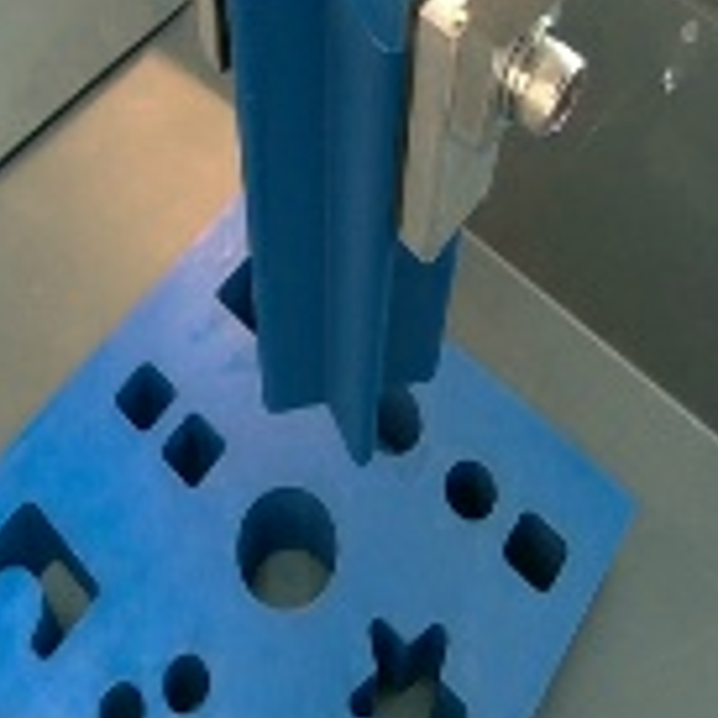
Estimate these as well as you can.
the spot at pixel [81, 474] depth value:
36.4cm
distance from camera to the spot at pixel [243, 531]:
36.3cm
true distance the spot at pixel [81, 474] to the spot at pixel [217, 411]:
6.5cm
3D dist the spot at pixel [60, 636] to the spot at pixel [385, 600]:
14.6cm
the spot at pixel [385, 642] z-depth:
35.4cm
